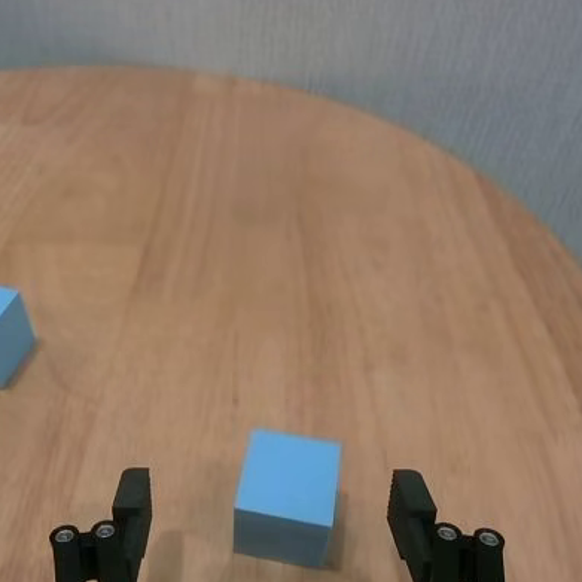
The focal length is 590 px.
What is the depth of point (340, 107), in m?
0.439
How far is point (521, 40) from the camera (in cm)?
39.7
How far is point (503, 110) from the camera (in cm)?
43.1
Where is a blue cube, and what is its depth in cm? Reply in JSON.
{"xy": [286, 499], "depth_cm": 17.7}
